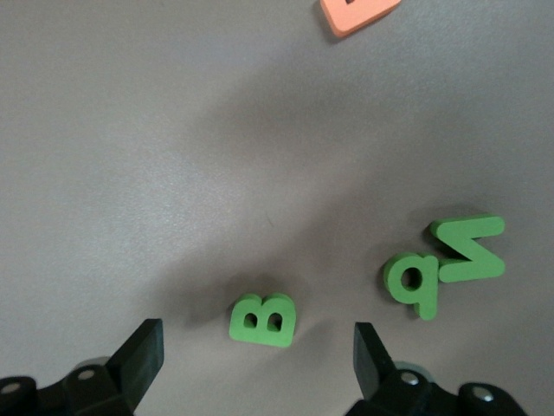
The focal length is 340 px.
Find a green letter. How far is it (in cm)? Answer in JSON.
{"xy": [266, 321], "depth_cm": 16.3}
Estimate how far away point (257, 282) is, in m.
0.17
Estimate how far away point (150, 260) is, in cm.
16.5
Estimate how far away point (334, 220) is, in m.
0.16
